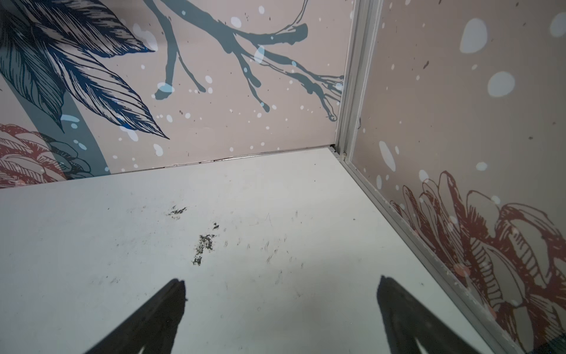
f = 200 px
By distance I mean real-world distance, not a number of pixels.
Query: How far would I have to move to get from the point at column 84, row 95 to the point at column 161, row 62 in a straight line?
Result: 159 mm
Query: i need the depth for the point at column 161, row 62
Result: 383 mm
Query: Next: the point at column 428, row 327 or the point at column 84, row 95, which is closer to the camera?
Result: the point at column 428, row 327
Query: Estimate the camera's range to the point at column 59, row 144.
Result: 411 mm
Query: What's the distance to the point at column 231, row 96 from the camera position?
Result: 439 mm
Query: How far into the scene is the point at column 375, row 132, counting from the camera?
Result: 426 mm
